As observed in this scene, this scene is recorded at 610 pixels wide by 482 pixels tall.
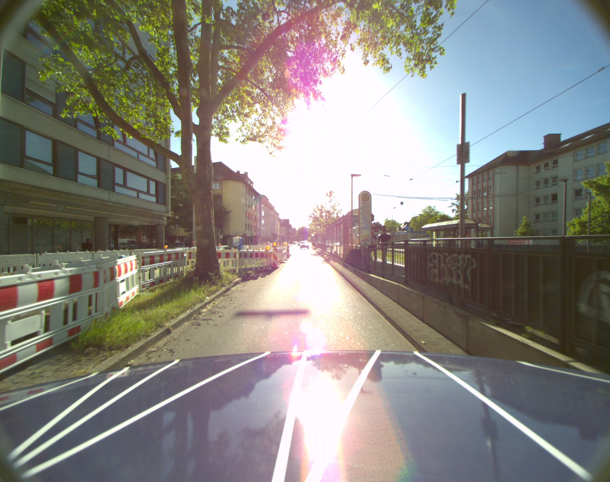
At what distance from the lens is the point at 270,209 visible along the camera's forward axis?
254 ft

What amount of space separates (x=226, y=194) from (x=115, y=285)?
42224mm

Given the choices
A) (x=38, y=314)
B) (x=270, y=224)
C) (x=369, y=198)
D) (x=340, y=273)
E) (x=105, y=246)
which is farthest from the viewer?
(x=270, y=224)

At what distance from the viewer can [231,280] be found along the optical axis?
302 inches

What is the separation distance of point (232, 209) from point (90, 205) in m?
31.7

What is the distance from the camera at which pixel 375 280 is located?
6.36m

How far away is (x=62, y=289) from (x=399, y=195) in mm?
25266

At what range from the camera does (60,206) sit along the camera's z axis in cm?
1045

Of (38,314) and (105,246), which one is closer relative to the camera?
(38,314)

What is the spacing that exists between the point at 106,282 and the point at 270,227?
240ft

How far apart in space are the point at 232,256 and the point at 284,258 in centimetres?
795

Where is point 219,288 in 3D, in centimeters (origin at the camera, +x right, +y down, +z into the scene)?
(-262, 136, 646)

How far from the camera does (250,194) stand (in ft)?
166

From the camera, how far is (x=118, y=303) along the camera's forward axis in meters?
4.38

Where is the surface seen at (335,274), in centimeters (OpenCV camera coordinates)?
(137, 147, 1015)

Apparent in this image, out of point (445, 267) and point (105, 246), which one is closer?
point (445, 267)

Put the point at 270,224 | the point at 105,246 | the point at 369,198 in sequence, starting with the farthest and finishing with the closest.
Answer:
the point at 270,224 > the point at 105,246 > the point at 369,198

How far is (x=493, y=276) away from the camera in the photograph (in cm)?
233

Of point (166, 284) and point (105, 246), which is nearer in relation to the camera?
point (166, 284)

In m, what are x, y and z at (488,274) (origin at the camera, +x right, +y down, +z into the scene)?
(2.10, 0.35, 2.47)

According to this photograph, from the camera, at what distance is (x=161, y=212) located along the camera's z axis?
57.6 feet

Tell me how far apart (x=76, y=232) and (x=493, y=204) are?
208ft

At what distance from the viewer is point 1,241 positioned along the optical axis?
849cm
